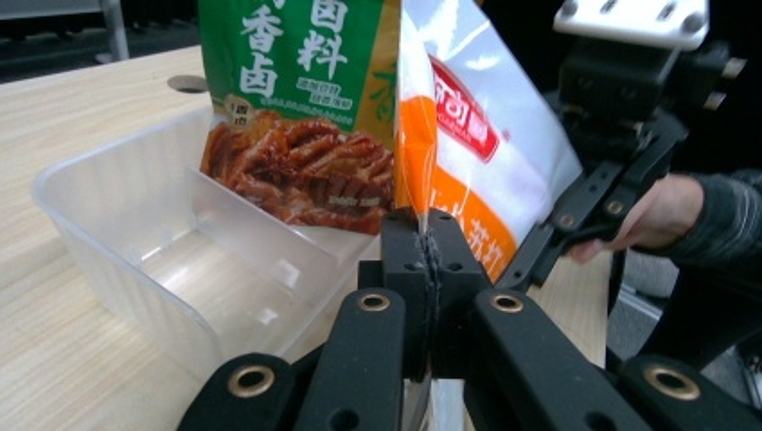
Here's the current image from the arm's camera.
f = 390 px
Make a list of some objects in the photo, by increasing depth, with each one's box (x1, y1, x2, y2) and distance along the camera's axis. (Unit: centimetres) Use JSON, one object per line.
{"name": "green food packet", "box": [199, 0, 401, 235], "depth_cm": 25.2}
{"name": "clear plastic container", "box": [32, 110, 377, 379], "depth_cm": 27.7}

